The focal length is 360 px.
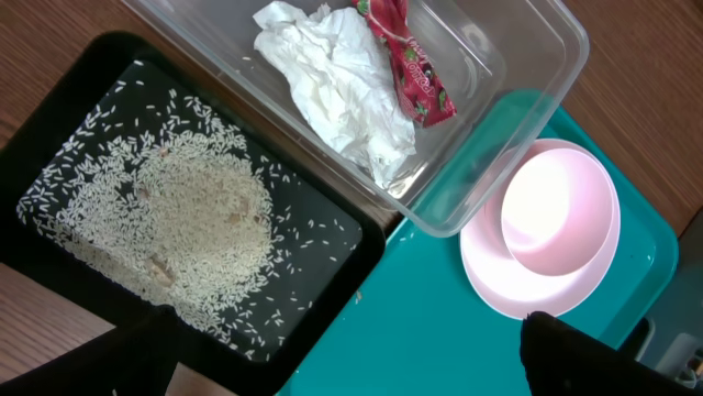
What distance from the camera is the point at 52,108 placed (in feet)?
0.892

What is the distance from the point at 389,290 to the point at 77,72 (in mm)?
323

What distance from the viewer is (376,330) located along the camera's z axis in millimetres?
358

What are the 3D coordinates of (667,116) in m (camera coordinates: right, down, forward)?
(0.362, -0.096, 0.406)

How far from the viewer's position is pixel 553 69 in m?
0.268

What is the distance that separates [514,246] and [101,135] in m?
0.398

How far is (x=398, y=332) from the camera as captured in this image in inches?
14.28

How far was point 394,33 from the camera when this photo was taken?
0.286 meters

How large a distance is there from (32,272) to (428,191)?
33.8cm

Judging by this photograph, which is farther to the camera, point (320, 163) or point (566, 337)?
point (320, 163)

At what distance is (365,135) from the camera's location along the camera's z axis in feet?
0.984

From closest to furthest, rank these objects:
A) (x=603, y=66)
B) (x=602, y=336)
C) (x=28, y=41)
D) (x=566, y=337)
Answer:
(x=566, y=337)
(x=28, y=41)
(x=603, y=66)
(x=602, y=336)

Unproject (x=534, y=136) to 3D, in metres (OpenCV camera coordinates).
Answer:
(0.130, -0.044, 0.254)

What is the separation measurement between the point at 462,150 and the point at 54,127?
34.3cm

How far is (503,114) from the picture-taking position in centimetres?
32.4

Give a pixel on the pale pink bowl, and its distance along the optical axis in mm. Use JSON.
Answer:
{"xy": [555, 209], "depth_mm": 376}

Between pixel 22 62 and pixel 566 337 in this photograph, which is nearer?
pixel 566 337

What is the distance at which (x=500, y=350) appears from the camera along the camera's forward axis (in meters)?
0.390
